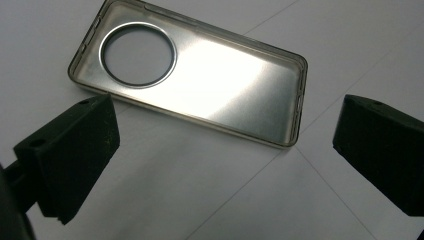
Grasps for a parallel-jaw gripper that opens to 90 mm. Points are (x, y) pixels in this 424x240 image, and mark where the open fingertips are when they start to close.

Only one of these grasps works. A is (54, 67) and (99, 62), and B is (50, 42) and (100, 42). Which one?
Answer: A

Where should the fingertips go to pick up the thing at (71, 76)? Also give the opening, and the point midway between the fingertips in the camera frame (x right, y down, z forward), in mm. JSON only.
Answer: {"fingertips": [[42, 54], [116, 59]], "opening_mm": 51, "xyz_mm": [-96, -46, 157]}

